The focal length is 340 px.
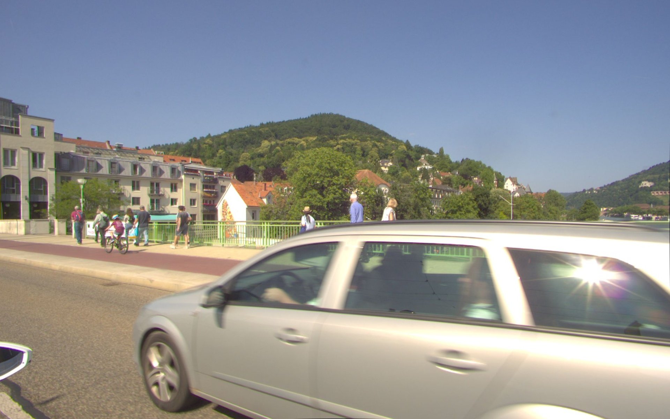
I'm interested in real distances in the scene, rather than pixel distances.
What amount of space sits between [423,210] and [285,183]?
93.2 feet

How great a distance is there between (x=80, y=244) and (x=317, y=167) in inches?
940

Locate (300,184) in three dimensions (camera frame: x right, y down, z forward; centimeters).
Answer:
(-364, -318, 3566)

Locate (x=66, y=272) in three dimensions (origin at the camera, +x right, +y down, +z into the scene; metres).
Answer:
(-7.53, 1.54, 9.60)

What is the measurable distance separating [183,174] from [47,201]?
65.1 ft

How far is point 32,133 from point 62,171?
578cm

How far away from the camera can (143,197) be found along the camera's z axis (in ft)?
191

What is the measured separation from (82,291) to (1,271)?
5.06 metres

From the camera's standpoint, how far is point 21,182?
45.8 m

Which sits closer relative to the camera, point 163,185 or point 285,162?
point 285,162

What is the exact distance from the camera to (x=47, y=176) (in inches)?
1884

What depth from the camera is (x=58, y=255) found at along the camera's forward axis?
12271mm

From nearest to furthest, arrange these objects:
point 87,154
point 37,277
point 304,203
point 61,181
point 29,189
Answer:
1. point 37,277
2. point 304,203
3. point 29,189
4. point 61,181
5. point 87,154

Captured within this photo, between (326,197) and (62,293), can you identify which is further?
(326,197)

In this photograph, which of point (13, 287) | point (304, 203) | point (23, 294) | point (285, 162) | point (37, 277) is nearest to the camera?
point (23, 294)

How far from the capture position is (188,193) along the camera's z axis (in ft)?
207

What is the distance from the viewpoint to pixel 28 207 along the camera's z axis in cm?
4616

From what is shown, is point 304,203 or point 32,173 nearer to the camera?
point 304,203

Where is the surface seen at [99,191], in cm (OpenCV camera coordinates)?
(-3113, -307, 4530)

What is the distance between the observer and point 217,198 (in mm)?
68716

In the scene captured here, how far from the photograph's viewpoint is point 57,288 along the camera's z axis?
24.8 feet

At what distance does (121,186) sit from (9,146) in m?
14.2

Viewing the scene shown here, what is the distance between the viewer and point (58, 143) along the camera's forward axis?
59081mm
